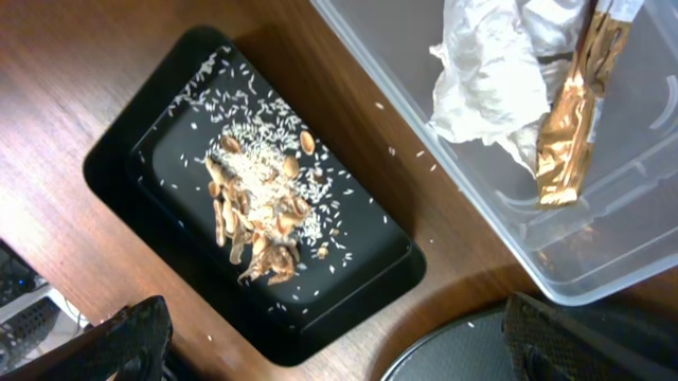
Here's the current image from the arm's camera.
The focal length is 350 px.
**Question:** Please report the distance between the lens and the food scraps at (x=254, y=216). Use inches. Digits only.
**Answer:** 12.7

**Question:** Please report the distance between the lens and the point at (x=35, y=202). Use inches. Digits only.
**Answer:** 14.4

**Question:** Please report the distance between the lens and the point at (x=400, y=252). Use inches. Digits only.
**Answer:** 12.7

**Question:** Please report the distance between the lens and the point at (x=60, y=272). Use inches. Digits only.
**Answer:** 15.3

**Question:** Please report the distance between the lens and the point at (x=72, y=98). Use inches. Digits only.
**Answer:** 12.8

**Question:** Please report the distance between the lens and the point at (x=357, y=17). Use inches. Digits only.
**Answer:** 10.6

